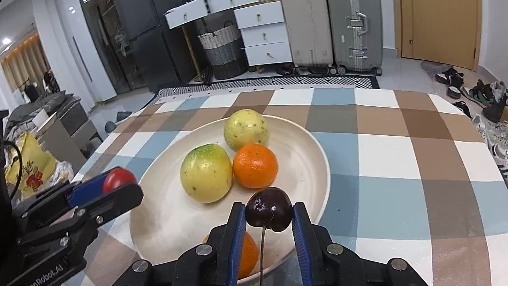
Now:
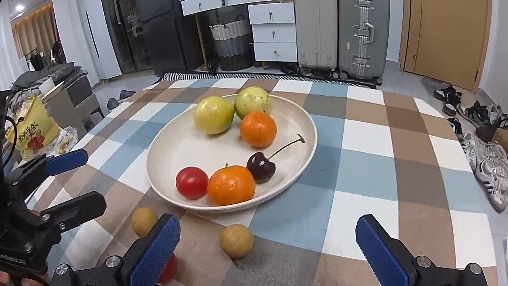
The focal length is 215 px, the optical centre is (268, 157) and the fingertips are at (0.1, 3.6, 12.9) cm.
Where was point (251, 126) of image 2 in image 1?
[246, 165]
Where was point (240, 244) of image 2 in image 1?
out of view
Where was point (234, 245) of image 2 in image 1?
out of view
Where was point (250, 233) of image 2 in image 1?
out of view
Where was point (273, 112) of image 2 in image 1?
[272, 137]
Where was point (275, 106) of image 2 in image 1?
[274, 128]
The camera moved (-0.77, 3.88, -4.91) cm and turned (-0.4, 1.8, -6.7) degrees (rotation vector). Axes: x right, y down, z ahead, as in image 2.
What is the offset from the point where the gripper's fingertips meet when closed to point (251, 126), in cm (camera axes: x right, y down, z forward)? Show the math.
Same point in image 1: (246, 165)
Lens distortion: small
Corrected for the turn = (246, 165) rotated by (0.4, -1.8, 6.7) degrees = (238, 161)
Shift in y = 161 - 126 = 35 px
Pixels from centre = 161 - 157 = 4 px
Depth = (focal length × move down - pixels from centre × move ahead) / shift = (215 × 3.88 - 4 × (-4.91)) / 35 = (834.2 - (-19.64)) / 35 = 853.84 / 35 = 24.4 cm
Right of the camera = (x - centre x) × depth / focal length = (251 - 268) × 24.4 / 215 = -1.9 cm
Down from the camera = (y - centre y) × depth / focal length = (126 - 157) × 24.4 / 215 = -3.5 cm
From the fingertips = (right, down, depth) - fingertips = (-1.9, -3.5, 24.4) - (0.1, 3.6, 12.9) = (-2.0, -7.1, 11.5) cm
Would closing now pinch that exact spot? no
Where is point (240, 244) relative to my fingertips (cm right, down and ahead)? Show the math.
Same point in image 1: out of view, so can't triangulate
Depth by eye ≈ 15.3 cm
Right of the camera ≈ -2.1 cm
Down from the camera ≈ 6.6 cm
From the fingertips = (right, down, depth) - fingertips = (-2.1, 6.6, 15.3) - (0.1, 3.6, 12.9) = (-2.2, 3.0, 2.4) cm
Would closing now pinch that exact spot? no
